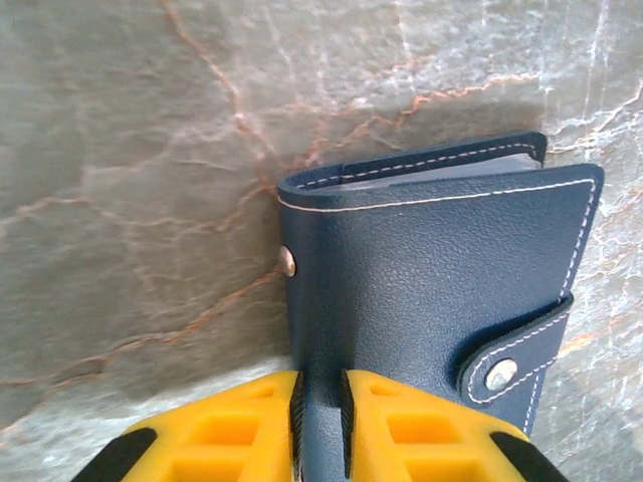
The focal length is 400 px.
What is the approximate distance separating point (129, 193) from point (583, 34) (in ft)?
0.372

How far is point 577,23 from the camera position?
96mm

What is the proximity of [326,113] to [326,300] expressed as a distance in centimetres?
3.9

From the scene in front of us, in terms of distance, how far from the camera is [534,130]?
0.343ft

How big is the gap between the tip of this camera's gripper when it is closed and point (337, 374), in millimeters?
7

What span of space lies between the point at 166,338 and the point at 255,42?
0.065m

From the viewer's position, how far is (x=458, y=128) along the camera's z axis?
0.313 feet

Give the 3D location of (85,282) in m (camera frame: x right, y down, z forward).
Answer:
(-0.045, 0.008, 0.077)

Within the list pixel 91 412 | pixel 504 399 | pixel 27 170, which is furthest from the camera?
pixel 504 399

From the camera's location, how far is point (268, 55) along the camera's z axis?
0.074 metres

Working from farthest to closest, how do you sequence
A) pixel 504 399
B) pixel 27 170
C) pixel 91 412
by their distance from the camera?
1. pixel 504 399
2. pixel 91 412
3. pixel 27 170

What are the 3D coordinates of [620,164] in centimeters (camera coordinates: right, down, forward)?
(9.6, -2.5, 12.3)

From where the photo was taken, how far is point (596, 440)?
0.663 feet

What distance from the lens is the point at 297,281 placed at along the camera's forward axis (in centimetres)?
8.2

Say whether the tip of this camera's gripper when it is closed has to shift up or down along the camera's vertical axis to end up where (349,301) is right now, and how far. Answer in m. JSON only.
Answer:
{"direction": "up", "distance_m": 0.022}

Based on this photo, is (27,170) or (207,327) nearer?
(27,170)

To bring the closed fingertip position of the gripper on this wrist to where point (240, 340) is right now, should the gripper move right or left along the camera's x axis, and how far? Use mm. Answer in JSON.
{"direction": "left", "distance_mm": 20}

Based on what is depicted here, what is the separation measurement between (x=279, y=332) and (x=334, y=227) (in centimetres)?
3.8

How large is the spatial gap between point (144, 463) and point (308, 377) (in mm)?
42

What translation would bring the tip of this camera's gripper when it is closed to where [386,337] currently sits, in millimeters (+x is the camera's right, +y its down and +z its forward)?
(15, -13, -5)

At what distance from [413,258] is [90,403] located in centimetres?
7.8

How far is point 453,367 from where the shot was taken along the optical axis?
0.100 m

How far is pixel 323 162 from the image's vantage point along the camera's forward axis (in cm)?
8.6

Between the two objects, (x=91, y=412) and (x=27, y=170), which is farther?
(x=91, y=412)

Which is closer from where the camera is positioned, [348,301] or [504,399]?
[348,301]

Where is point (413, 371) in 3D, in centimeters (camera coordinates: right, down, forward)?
(2.4, 3.2, 9.6)

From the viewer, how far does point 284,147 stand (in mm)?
81
